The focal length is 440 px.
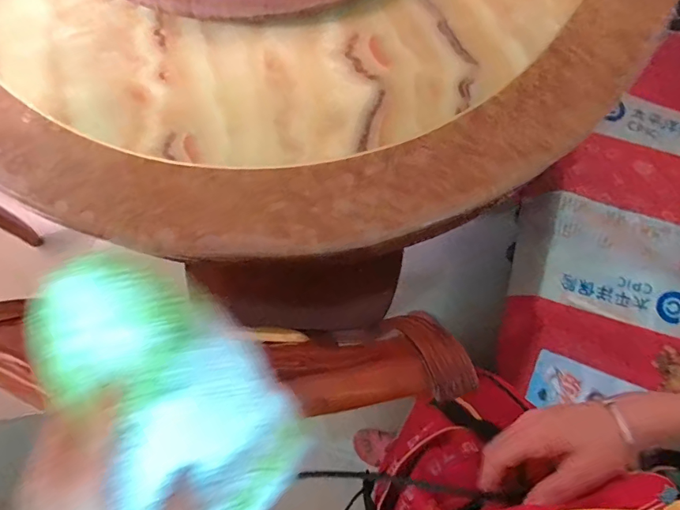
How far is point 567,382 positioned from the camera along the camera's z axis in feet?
2.873

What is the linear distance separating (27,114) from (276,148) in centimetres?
38.2

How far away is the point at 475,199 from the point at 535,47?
0.910ft

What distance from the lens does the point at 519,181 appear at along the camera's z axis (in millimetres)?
648

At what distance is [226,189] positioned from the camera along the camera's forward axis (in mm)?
653

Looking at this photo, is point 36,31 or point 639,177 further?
point 639,177

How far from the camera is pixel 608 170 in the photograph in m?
0.964

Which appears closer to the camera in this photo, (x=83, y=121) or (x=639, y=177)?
(x=83, y=121)

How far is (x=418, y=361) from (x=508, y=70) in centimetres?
52.7

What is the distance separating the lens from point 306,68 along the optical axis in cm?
68.1

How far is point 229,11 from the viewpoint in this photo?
66.0 cm

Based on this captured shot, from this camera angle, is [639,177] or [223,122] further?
[639,177]

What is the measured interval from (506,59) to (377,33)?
20.7cm

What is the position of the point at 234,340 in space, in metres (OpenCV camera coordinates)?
(-0.053, 0.044, 0.227)

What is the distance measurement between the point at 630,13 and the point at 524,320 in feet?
1.862

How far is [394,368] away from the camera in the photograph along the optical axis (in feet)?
1.228

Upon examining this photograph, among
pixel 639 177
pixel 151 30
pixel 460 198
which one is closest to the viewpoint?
pixel 460 198

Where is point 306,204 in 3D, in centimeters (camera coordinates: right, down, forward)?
(-4.9, -7.4, 65.2)

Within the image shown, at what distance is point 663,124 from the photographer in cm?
101.3

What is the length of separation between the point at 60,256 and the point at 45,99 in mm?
885

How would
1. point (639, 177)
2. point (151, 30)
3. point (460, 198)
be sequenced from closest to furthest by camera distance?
point (460, 198), point (151, 30), point (639, 177)

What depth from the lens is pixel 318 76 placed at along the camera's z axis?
676mm

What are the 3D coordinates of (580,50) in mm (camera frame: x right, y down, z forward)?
(373, -318, 682)
